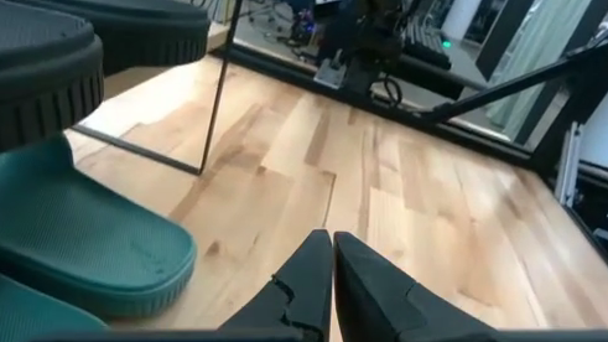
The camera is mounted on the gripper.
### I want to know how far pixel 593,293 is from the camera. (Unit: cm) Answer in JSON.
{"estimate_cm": 45.1}

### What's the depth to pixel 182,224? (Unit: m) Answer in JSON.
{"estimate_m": 0.329}

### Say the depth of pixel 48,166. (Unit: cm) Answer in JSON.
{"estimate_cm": 28.8}

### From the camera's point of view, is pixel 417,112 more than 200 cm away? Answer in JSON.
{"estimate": false}

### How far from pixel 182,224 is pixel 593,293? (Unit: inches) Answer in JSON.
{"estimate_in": 17.8}

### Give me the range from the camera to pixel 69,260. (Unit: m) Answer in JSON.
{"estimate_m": 0.233}

